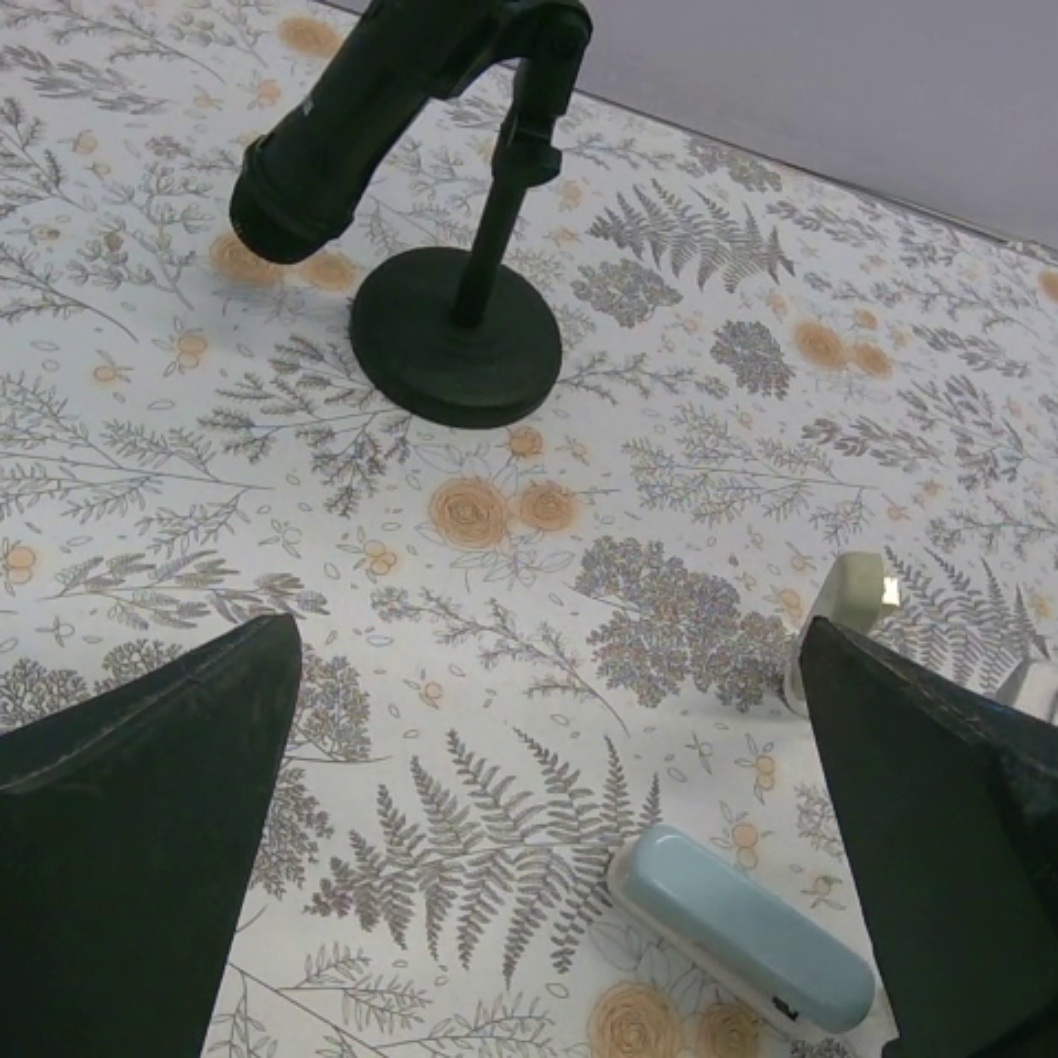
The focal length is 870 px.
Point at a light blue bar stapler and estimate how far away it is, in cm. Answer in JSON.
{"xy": [801, 979], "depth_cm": 31.7}
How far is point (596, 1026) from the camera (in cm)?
33.3
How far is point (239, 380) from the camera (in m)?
0.416
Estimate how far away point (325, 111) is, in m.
0.330
